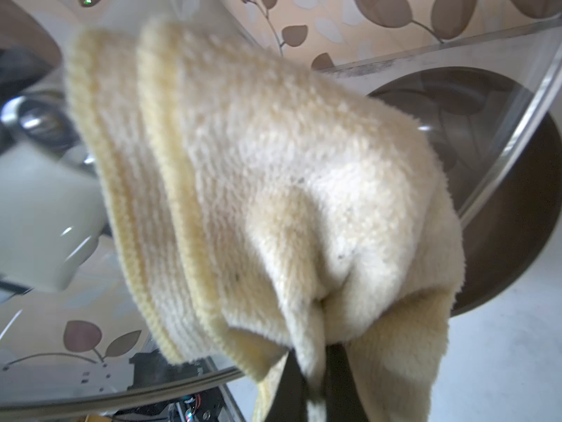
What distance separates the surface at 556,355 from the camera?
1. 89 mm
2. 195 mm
2
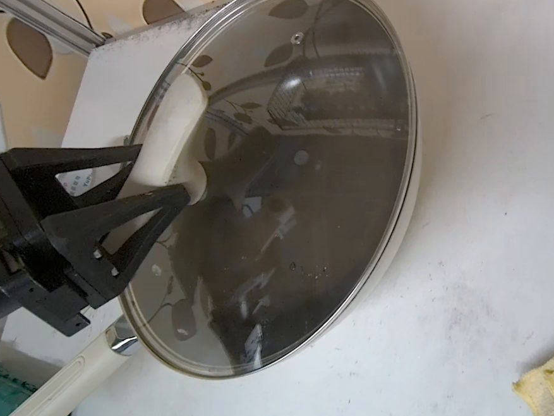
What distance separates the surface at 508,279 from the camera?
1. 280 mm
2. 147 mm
1
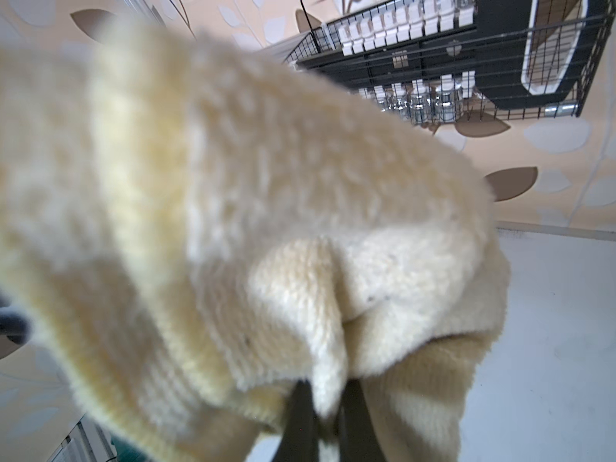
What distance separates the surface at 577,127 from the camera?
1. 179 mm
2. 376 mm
2
